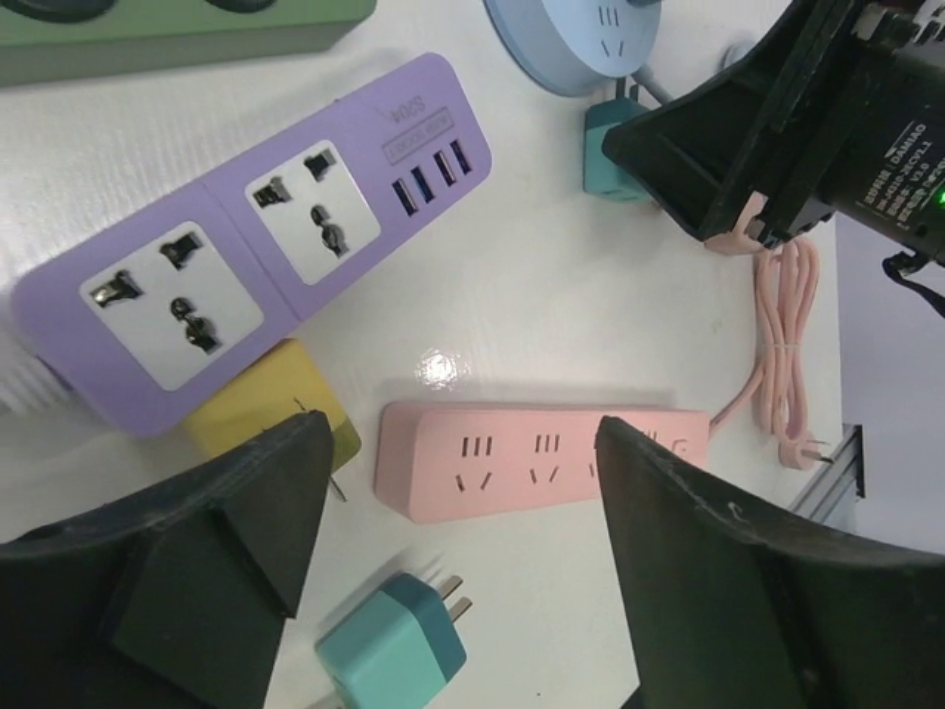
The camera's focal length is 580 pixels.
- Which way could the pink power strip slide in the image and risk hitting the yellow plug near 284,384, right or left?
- Left
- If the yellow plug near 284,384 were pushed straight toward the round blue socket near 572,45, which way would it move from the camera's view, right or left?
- Right
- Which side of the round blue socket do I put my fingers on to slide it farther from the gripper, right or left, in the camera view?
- Left
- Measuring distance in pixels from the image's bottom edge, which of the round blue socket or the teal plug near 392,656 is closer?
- The teal plug
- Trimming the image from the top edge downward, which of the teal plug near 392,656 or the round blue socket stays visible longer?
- The teal plug
